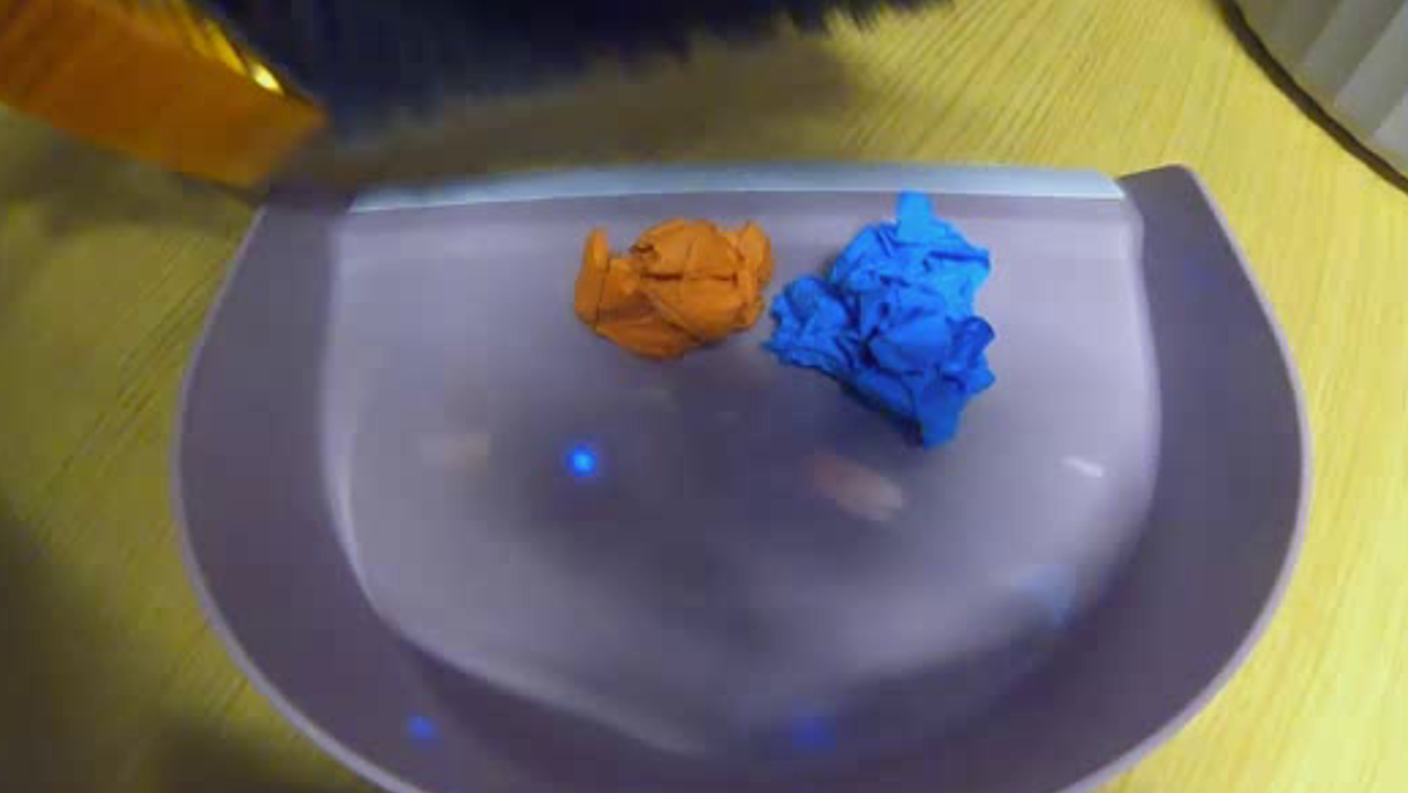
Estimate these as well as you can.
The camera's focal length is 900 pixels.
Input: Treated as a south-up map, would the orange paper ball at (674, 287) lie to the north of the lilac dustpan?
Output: no
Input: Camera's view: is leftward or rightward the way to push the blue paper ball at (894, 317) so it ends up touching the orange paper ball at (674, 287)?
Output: leftward
